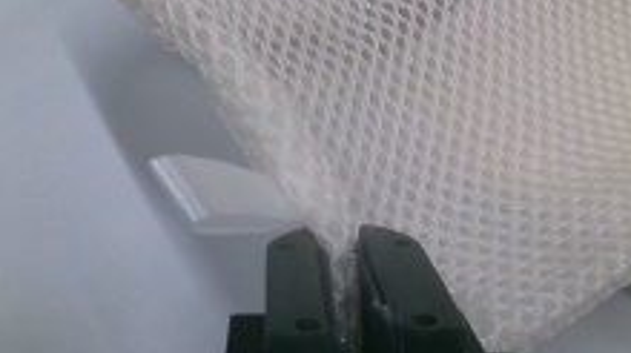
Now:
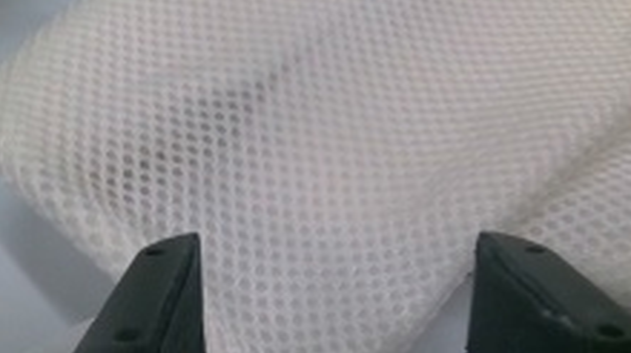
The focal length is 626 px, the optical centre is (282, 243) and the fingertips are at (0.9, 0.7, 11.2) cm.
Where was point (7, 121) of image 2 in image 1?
out of view
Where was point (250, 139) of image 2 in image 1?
[414, 56]
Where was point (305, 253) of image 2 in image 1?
[464, 194]
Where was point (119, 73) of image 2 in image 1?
out of view
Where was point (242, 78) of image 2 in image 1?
out of view
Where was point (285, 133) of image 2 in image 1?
[454, 63]
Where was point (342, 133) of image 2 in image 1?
[517, 85]
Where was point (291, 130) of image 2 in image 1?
[461, 62]
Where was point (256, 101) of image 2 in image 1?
[431, 17]
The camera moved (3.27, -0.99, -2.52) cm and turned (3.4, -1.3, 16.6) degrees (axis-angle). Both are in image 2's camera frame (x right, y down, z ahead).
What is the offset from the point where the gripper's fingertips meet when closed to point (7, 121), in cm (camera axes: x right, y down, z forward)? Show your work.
Match in image 1: out of view, so can't triangulate
Depth by eye ≈ 16.4 cm
Right of the camera = (x - centre x) * depth / focal length = (7 - 282) * 16.4 / 626 = -7.2 cm
Down from the camera = (y - centre y) * depth / focal length = (121 - 243) * 16.4 / 626 = -3.2 cm
From the fingertips = (right, down, depth) - fingertips = (-7.2, -3.2, 16.4) - (0.9, 0.7, 11.2) = (-8.1, -3.9, 5.2) cm
Is that point where the fingertips would close? no
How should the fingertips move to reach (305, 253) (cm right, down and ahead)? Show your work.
Match in image 1: (464, 194)
Lens distortion: small
Without the rotation = (464, 194) rotated by (-3.4, 1.3, -16.6) degrees = (462, 179)
Disparity in x = 462 - 305 = 157 px
Pixels from centre = 462 - 282 = 180 px
Depth = (focal length * move right - pixels from centre * move ahead) / disparity = (626 * 3.27 - 180 * (-2.52)) / 157 = (2047.02 - (-453.6)) / 157 = 2500.62 / 157 = 15.9 cm
Right of the camera = (x - centre x) * depth / focal length = (305 - 282) * 15.9 / 626 = 0.6 cm
Down from the camera = (y - centre y) * depth / focal length = (253 - 243) * 15.9 / 626 = 0.3 cm
From the fingertips = (right, down, depth) - fingertips = (0.6, 0.3, 15.9) - (0.9, 0.7, 11.2) = (-0.3, -0.4, 4.7) cm
Is that point where the fingertips would close? no
